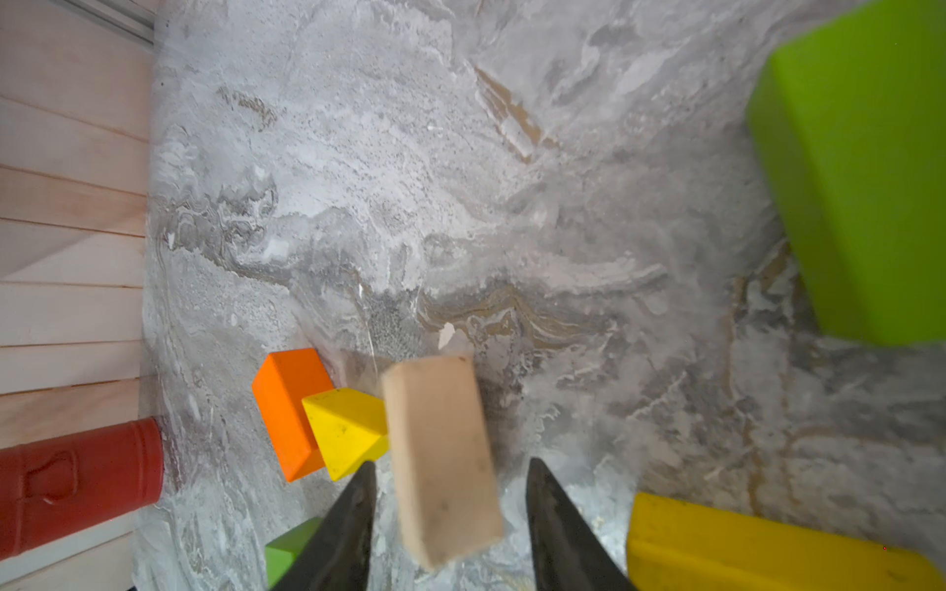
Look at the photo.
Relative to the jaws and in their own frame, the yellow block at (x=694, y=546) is 2.3 inches right, 0.0 inches down and 0.6 inches back.
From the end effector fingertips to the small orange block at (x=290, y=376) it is 4.9 inches.
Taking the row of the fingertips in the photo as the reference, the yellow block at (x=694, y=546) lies below it.
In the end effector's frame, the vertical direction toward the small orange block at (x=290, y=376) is down.
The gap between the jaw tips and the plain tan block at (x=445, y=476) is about 0.6 inches.
